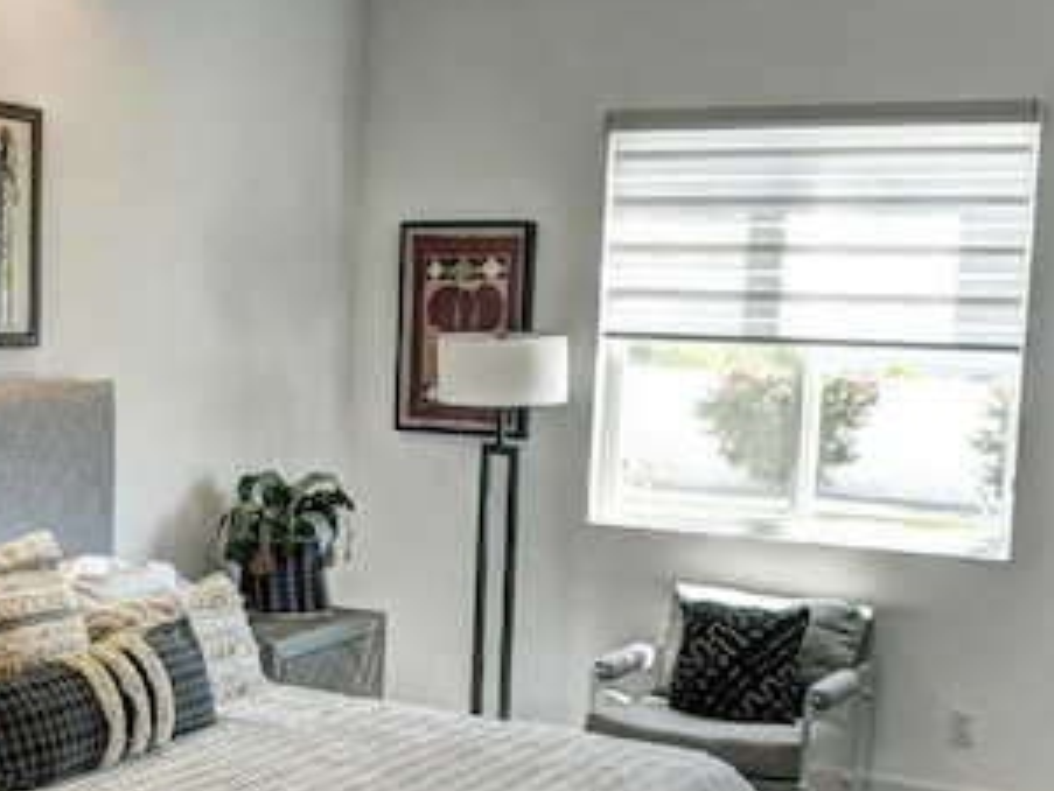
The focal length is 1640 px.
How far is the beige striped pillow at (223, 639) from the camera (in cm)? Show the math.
Endpoints: (203, 577), (247, 697)
Real span ~ 33.6 cm
Span in the image = sqrt((247 - 203)**2 + (697 - 577)**2) = 128 px
Depth = focal length * real span / span in the image = 1640 * 33.6 / 128 = 430.5 cm
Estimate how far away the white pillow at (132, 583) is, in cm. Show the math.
Endpoints: (70, 582), (182, 575)
Real span ~ 29.7 cm
Span in the image = sqrt((182 - 70)**2 + (582 - 575)**2) = 112 px
Depth = focal length * real span / span in the image = 1640 * 29.7 / 112 = 434.9 cm
